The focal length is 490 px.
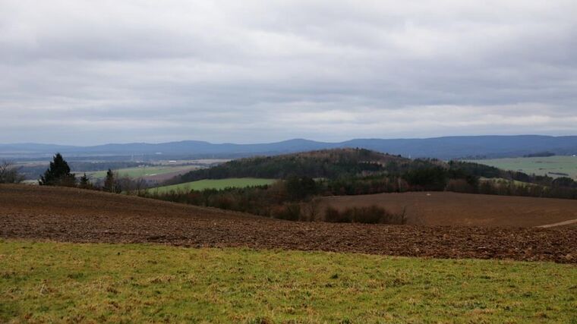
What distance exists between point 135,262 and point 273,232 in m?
8.27

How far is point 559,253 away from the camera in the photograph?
15008mm

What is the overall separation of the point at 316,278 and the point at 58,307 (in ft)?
18.6

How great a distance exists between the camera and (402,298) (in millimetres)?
9852

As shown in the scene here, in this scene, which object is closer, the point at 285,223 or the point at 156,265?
the point at 156,265

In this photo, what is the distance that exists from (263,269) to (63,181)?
44978 mm

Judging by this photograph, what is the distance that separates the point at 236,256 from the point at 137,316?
247 inches

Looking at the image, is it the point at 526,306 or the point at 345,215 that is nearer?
the point at 526,306

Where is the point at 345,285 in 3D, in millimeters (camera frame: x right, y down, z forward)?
(1298, 2839, 11133)

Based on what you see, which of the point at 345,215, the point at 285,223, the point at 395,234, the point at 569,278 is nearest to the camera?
the point at 569,278

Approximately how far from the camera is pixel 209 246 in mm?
17219

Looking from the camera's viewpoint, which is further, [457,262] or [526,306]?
[457,262]

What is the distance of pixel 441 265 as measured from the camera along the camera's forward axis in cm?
1323

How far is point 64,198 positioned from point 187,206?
8.63m

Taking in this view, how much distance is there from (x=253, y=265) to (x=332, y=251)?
142 inches

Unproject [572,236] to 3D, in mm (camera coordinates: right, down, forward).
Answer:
(10691, 2805, 18297)

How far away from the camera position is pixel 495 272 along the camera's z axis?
12.2 meters

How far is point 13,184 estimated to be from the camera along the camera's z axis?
123ft

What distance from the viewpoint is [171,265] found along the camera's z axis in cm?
1345

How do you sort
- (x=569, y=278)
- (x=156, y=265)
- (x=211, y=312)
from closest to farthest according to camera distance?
(x=211, y=312)
(x=569, y=278)
(x=156, y=265)

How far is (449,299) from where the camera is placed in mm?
9695

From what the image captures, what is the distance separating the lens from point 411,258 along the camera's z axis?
1471 centimetres

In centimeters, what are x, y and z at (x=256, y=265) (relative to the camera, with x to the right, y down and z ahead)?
(-90, 289, 1358)
